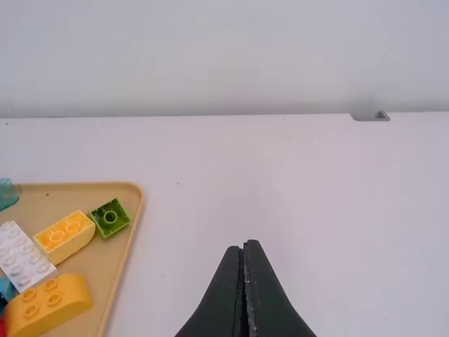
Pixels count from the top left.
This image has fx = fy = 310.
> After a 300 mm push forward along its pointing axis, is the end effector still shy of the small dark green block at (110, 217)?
Nope
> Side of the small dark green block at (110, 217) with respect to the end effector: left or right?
Left
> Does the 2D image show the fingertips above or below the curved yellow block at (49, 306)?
Above
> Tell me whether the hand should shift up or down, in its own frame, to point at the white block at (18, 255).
Down
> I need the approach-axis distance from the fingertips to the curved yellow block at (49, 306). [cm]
About 9.5 cm
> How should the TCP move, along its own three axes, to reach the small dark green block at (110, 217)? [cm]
14.2 cm to the left, 14.6 cm down, 20.1 cm forward
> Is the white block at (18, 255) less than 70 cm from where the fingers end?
Yep
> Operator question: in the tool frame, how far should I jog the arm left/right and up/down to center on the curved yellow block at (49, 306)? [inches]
6.0 in to the left, 5.9 in down
